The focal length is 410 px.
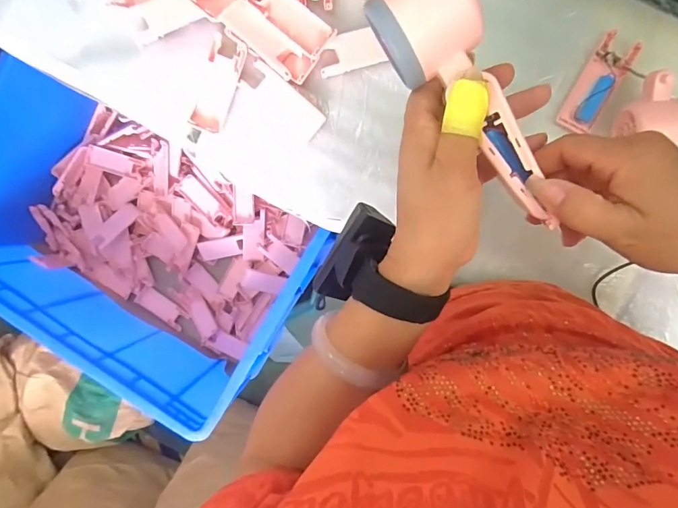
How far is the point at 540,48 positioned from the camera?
1.455 ft

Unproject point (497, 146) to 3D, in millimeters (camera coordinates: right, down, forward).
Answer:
(95, -65, 247)

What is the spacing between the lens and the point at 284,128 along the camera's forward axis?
0.47 meters

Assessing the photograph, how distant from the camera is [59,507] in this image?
1020mm

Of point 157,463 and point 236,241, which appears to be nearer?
point 236,241

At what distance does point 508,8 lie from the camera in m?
0.44

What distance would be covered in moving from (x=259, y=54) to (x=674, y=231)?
41.7 centimetres

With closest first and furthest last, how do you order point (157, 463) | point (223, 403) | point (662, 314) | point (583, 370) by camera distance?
point (583, 370) → point (662, 314) → point (223, 403) → point (157, 463)

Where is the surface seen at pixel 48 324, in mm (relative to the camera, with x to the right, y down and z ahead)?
(-433, 104, 621)

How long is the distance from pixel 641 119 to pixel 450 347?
302 millimetres

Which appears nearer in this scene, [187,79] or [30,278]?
[187,79]

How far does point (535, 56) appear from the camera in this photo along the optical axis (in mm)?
446

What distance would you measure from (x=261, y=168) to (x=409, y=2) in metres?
0.29

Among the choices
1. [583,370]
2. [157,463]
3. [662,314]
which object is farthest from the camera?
[157,463]

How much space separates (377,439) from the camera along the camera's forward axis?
21.5cm

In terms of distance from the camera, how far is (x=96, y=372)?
1.964 ft

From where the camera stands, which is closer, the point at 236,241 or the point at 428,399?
the point at 428,399

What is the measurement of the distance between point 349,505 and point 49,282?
0.73m

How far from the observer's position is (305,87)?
0.47 m

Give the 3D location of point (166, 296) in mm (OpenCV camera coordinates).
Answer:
(-334, 82, 807)

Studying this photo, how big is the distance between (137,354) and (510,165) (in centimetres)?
64.7

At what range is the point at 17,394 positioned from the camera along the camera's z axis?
117.4 centimetres

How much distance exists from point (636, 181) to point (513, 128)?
7.1 centimetres
